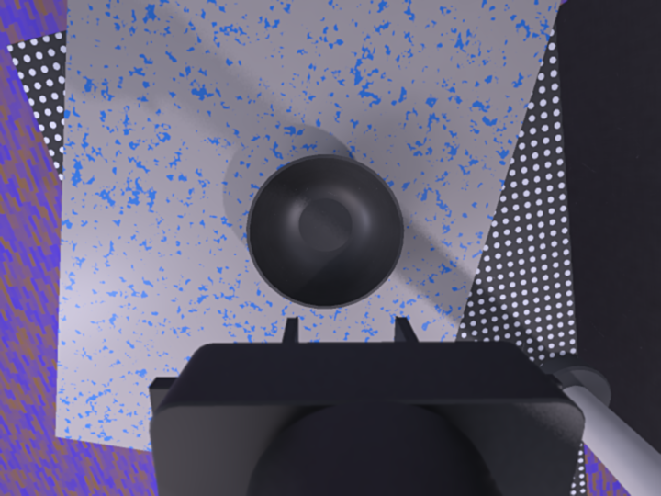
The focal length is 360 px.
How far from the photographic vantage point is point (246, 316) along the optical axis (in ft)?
1.33

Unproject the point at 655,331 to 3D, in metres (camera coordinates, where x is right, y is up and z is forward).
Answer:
(0.565, -0.144, 0.620)

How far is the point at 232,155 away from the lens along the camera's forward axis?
363 millimetres

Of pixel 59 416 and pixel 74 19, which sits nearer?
pixel 74 19

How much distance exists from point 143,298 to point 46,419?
1646mm

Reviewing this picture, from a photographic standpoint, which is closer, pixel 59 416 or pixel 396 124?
pixel 396 124

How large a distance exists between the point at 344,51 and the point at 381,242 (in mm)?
186

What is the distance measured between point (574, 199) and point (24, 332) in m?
1.91

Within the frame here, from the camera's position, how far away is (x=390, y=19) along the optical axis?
335mm

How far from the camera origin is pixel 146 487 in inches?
63.33

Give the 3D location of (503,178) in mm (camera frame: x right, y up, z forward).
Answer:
(180, 72, 371)

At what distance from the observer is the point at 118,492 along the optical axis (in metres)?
1.61

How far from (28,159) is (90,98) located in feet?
4.12

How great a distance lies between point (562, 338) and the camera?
0.42 metres

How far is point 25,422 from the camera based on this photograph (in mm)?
1522

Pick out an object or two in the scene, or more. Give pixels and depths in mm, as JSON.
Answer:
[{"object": "bowl", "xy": [325, 231], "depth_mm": 378}]

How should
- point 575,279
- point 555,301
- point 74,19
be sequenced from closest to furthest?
point 74,19 → point 555,301 → point 575,279

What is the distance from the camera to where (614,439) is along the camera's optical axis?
33.2cm
